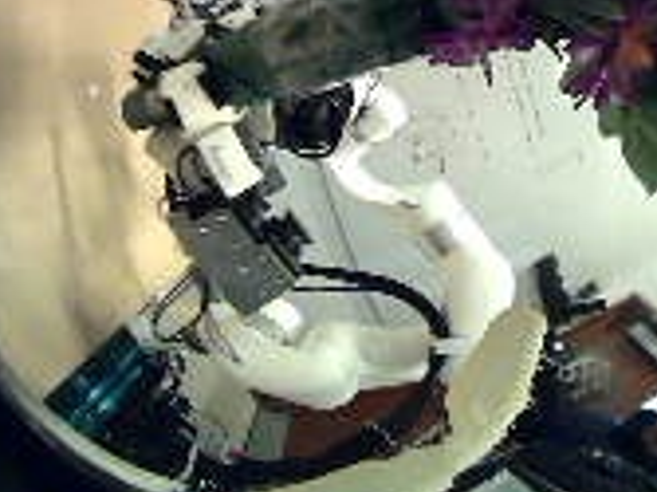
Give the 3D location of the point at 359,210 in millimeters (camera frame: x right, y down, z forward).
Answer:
(130, -146, 1318)

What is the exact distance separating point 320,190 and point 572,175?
113.5cm

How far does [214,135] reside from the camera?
138 millimetres

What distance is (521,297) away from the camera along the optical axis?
1.470 meters

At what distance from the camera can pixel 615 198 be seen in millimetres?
1139

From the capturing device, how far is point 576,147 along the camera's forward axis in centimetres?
102.6

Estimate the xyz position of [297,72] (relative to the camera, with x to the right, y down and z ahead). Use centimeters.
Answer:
(-1.5, -6.1, 10.1)

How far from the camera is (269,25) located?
9.5 centimetres

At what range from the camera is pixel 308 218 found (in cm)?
137.6

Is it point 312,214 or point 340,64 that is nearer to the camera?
point 340,64

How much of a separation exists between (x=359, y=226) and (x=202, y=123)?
4.062 feet

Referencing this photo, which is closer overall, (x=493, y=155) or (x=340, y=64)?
(x=340, y=64)

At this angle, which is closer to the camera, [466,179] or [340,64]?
[340,64]

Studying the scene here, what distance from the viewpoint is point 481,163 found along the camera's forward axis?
3.684ft

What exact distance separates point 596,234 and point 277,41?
1768mm

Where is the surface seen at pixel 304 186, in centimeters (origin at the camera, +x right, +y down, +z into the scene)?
(-9.9, -23.8, 130.5)

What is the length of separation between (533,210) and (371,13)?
143.6 cm

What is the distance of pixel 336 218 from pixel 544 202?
931 mm

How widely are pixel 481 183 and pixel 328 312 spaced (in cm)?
96.6

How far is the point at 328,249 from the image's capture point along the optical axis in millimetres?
1442

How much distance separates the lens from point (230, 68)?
0.380 feet
